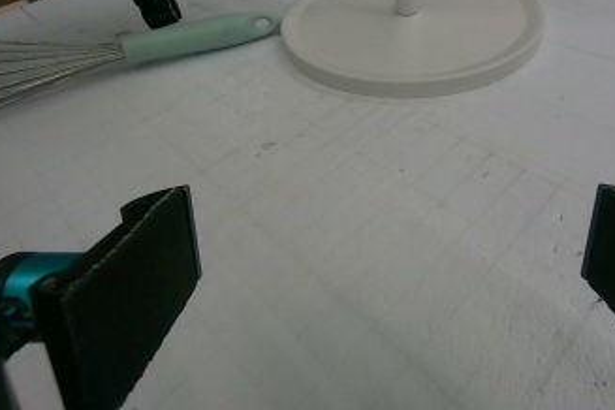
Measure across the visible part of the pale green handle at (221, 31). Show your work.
Actual size ≈ 12.5 cm
Opposite edges: (125, 50), (278, 21)
Apparent size = √((278 − 125)² + (50 − 21)²) = 156 px
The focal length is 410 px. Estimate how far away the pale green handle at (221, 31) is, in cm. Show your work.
Distance = focal length × actual size ÷ apparent size = 410 × 12.5 ÷ 156 = 32.9 cm
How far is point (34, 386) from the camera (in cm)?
16.3
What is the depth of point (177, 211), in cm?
7.8
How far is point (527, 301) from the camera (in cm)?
16.8
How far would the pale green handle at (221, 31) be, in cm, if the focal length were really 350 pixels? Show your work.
Distance = focal length × actual size ÷ apparent size = 350 × 12.5 ÷ 156 = 28.0 cm
